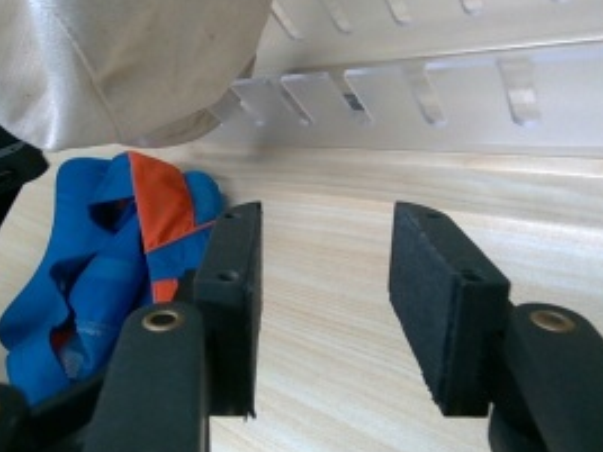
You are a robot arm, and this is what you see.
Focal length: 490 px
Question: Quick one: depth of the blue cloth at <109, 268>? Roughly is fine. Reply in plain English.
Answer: It's roughly 12 inches from the lens.

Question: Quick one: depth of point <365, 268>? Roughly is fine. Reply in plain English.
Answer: It's roughly 10 inches from the lens.

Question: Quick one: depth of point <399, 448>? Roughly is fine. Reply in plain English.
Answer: It's roughly 8 inches from the lens.

